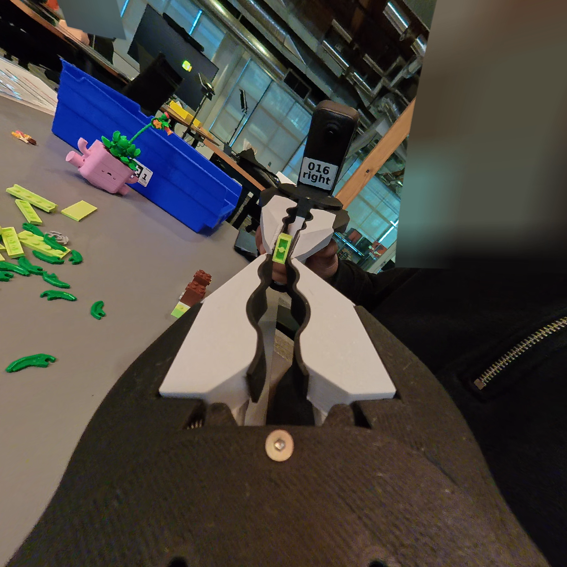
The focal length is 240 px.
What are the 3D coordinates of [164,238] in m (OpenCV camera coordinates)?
(-0.175, -0.066, 0.350)

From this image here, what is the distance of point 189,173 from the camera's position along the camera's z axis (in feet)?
1.31

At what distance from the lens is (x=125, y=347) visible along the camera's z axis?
7.02 inches

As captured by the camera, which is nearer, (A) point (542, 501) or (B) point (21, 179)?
(A) point (542, 501)

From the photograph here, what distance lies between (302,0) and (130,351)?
17.609 ft

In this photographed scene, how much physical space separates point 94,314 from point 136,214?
0.23 metres

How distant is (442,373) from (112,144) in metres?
0.46

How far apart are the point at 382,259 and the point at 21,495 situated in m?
4.25

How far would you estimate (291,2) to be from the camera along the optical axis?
3469 millimetres

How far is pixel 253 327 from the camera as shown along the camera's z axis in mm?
84

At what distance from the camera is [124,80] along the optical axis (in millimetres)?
2057

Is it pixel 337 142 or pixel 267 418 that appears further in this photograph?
pixel 337 142

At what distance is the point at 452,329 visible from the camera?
0.22 meters

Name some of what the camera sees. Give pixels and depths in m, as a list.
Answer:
- grey table (128, 343): 0.182 m
- green plant (122, 148): 0.320 m
- blue bin (159, 172): 0.399 m

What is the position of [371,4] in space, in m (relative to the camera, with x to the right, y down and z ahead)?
(1.077, -3.397, 2.897)

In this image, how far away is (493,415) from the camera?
0.15 metres

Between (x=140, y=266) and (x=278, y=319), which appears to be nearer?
(x=140, y=266)

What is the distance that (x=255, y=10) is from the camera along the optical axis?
13.023 ft
